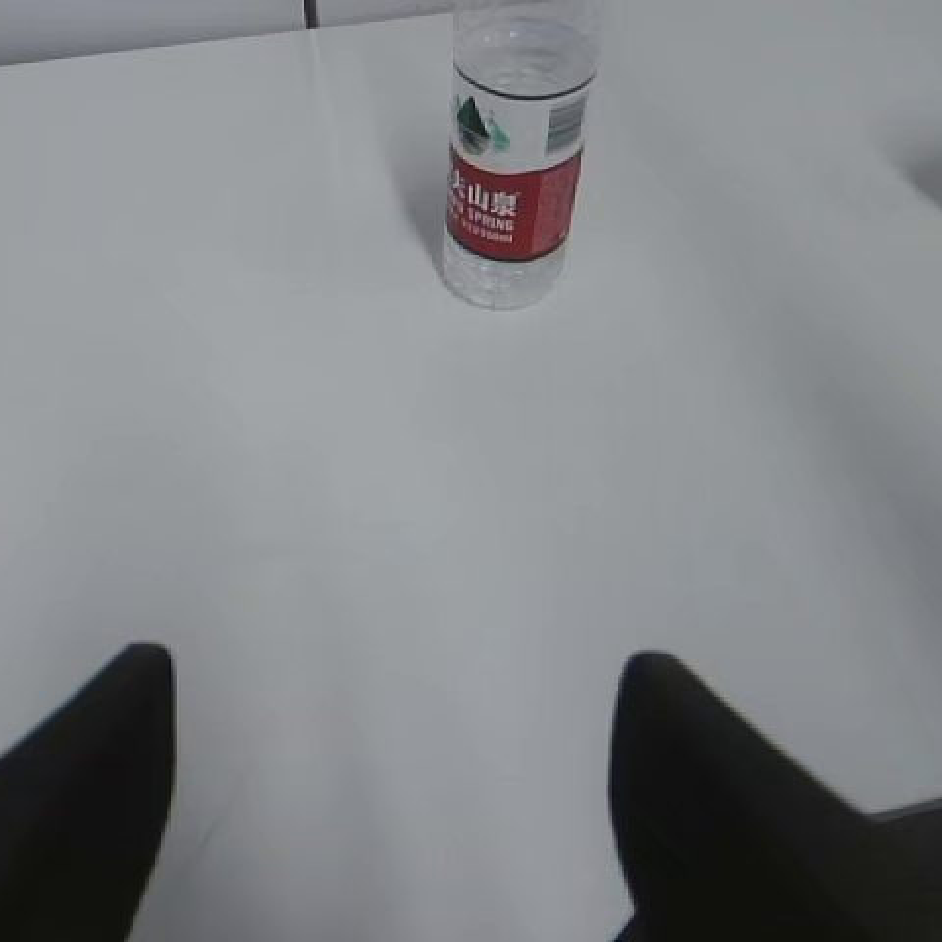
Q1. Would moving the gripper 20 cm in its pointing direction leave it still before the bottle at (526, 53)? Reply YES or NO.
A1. YES

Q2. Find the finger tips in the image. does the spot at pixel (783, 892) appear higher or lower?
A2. lower

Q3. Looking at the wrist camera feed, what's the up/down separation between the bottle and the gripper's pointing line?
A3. 8.0 cm up

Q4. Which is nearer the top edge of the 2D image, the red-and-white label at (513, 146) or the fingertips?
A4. the red-and-white label at (513, 146)

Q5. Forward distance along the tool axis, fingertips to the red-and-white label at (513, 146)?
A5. 32.5 cm

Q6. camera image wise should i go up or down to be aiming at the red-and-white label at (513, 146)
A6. up

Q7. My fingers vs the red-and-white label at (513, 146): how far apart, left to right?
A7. 4.9 cm to the right

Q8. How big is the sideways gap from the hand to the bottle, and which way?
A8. 5.2 cm to the right

